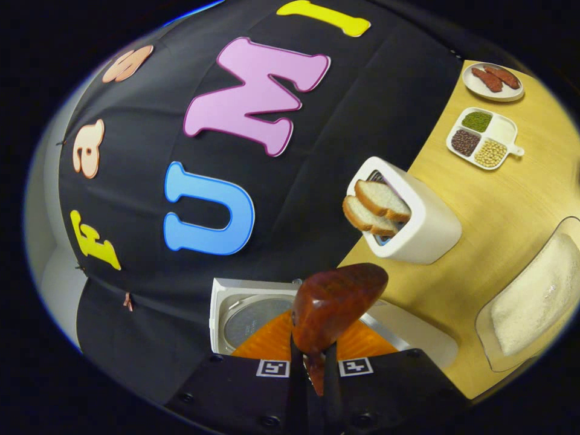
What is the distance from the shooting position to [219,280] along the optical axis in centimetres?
29.9

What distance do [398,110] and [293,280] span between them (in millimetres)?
722

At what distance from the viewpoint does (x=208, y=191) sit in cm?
48.3

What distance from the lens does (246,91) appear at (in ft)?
1.207

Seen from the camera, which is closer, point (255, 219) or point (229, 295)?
point (229, 295)

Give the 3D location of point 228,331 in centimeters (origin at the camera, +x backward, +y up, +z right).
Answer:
(-29.8, -24.7, -12.6)

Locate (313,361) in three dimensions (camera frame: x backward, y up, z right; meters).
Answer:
(-0.077, -0.089, 0.010)

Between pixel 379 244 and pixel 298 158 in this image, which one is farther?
pixel 298 158

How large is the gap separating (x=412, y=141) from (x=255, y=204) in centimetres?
51.6

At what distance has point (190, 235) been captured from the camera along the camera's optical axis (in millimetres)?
569

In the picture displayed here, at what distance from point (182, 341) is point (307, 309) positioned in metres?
1.270

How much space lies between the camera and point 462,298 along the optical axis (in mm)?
217

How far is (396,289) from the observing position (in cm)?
38.5

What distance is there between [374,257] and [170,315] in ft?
3.425

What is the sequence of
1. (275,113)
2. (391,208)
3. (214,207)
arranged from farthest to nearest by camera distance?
(214,207)
(275,113)
(391,208)

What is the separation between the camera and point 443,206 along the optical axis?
27.6 centimetres

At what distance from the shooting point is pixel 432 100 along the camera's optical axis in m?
0.375

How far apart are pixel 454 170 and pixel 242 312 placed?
552 mm

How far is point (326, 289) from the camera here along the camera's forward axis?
2.99 inches

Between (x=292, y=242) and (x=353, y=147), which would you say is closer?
(x=353, y=147)

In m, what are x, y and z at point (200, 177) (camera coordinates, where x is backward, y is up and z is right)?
(-0.464, 0.118, -0.238)

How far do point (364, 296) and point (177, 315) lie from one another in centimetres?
107.8

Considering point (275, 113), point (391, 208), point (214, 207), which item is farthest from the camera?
point (214, 207)
